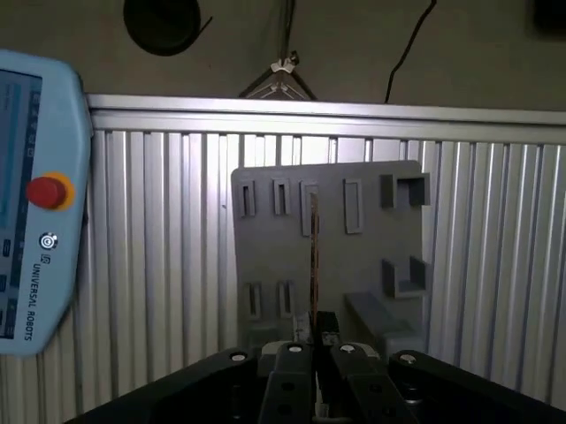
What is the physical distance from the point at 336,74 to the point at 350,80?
5.2 centimetres

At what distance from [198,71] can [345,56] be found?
1.608ft

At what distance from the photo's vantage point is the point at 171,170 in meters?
0.37

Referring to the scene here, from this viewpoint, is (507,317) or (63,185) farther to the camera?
(507,317)

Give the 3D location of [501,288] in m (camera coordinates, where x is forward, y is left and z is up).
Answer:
(0.405, -0.255, -0.085)

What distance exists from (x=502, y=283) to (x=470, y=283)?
39mm

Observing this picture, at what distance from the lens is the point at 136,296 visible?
38.0 cm

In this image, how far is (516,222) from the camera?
1.308 feet

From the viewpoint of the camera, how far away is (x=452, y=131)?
385 millimetres

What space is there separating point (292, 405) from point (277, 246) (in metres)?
0.30

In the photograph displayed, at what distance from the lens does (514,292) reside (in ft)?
1.33

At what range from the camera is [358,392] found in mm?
88

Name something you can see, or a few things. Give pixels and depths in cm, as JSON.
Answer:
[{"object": "desk", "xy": [159, 248], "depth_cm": 37.8}, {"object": "tray", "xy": [371, 257], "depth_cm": 38.5}, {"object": "teach pendant", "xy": [44, 257], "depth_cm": 33.8}]

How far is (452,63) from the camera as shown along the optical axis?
1.20m

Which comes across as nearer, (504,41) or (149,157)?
(149,157)

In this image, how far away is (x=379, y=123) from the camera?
1.247 feet

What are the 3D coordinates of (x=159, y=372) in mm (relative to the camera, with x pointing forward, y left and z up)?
(391, 140, -176)

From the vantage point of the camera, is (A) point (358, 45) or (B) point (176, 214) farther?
(A) point (358, 45)
